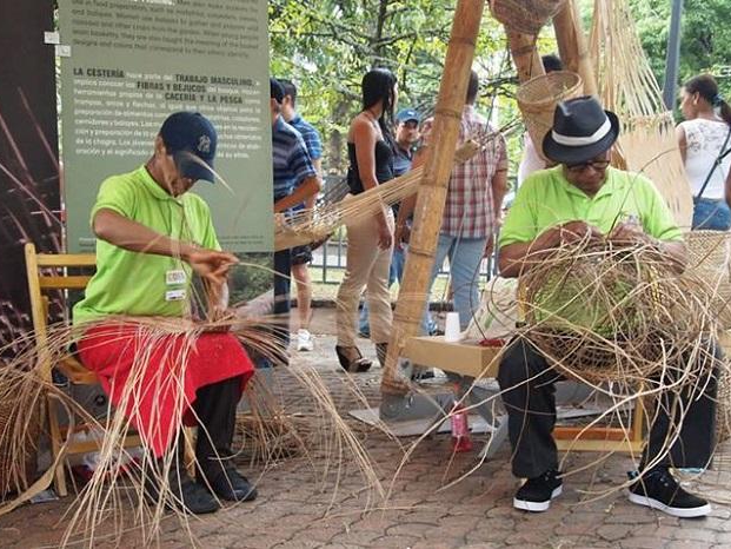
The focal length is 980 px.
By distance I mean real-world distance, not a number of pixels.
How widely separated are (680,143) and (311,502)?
3299mm

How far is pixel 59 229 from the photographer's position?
3.87 meters

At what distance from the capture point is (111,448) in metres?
2.68

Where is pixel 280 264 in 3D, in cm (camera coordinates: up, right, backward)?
(5, -44, -511)

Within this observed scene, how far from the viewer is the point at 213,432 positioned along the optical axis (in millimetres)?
3252

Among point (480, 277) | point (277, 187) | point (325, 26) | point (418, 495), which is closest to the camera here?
point (418, 495)

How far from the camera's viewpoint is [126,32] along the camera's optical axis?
12.7ft

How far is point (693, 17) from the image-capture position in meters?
15.2

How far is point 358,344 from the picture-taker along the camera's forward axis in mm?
6118

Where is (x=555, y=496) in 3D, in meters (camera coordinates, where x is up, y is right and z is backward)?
(-0.77, 0.66, -3.39)

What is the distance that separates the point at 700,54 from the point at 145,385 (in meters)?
15.1

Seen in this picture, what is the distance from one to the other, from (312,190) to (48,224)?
1.55m

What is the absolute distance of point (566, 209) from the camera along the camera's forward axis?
347 cm

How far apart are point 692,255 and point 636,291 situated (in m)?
1.12

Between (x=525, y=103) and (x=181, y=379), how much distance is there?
2.04m

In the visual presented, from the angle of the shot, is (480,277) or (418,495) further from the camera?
(480,277)

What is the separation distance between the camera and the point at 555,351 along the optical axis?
3.07m

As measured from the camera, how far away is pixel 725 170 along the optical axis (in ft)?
18.5

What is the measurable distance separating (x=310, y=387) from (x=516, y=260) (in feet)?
2.58

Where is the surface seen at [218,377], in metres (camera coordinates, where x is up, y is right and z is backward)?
(-0.33, -0.47, -3.14)

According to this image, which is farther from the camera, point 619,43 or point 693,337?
point 619,43

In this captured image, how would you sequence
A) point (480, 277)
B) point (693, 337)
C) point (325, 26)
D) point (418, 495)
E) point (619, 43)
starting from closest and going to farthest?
point (693, 337)
point (418, 495)
point (619, 43)
point (480, 277)
point (325, 26)
